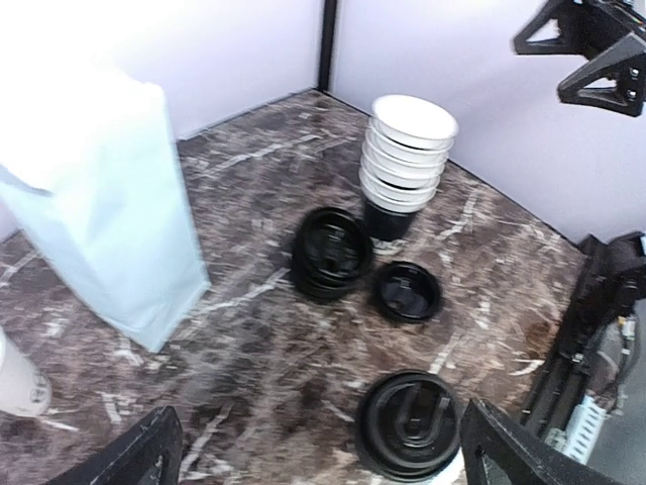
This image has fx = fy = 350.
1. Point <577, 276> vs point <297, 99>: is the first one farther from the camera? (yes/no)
no
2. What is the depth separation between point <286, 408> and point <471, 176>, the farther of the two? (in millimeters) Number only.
279
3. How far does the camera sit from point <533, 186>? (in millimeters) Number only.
590
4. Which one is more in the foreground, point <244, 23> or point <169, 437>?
point <169, 437>
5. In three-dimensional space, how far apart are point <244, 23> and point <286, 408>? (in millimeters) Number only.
674
